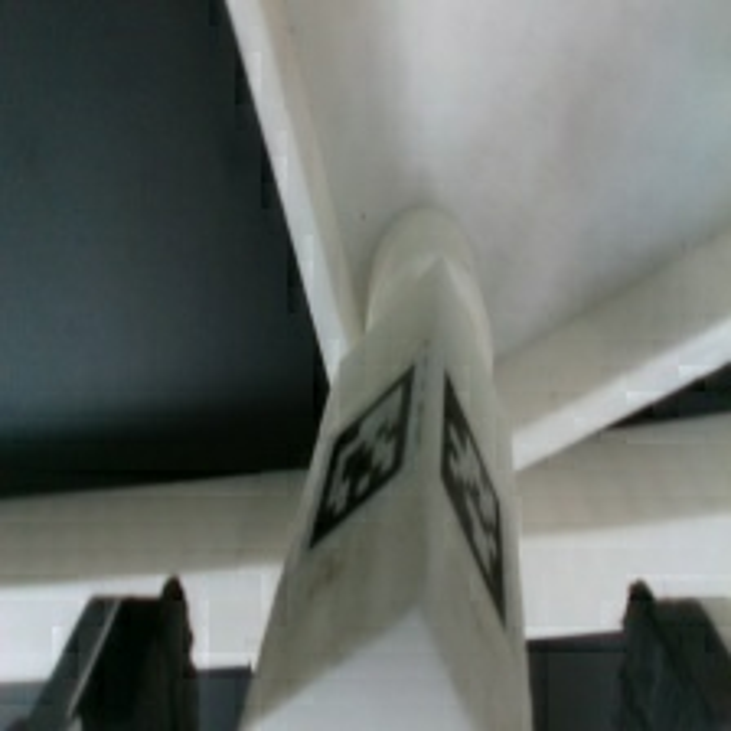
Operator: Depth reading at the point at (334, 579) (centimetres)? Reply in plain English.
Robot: It's roughly 7.7 centimeters from the lens.
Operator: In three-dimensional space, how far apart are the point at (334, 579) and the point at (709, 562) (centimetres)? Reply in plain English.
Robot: Looks like 12.4 centimeters.
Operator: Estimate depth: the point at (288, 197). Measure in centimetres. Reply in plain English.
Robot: Around 12.6 centimeters.
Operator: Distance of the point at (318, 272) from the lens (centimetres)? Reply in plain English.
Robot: I'd say 13.0 centimeters.
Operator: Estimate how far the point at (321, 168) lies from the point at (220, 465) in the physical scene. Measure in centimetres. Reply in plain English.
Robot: approx 6.9 centimeters
